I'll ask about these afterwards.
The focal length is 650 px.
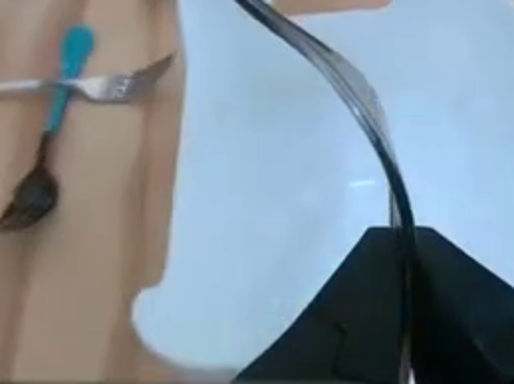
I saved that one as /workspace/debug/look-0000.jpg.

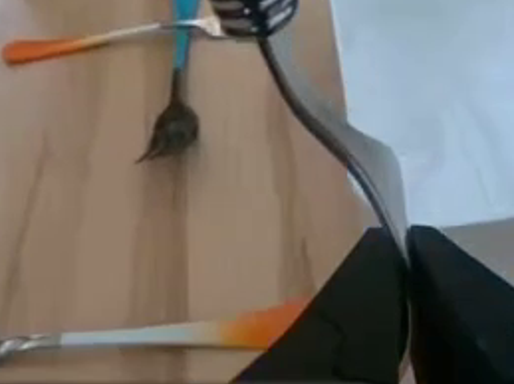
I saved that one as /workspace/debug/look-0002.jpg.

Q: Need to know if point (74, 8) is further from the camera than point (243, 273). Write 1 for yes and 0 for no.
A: 1
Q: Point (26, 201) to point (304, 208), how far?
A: 12.8 cm
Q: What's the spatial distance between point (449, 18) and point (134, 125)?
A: 16.2 cm
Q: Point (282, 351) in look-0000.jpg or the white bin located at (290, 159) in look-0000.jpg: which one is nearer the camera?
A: point (282, 351) in look-0000.jpg
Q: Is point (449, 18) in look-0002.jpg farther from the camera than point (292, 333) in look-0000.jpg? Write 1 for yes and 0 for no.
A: 1
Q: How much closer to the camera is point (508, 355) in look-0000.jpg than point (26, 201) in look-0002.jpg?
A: 23.8 cm
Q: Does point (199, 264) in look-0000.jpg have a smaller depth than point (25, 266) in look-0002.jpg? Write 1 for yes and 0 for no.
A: 1
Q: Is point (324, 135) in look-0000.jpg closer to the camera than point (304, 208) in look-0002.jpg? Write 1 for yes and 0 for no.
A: 0
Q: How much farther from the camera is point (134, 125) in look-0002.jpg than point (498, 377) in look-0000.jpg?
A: 25.7 cm
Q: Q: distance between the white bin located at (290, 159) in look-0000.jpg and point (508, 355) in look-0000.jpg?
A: 24.7 cm
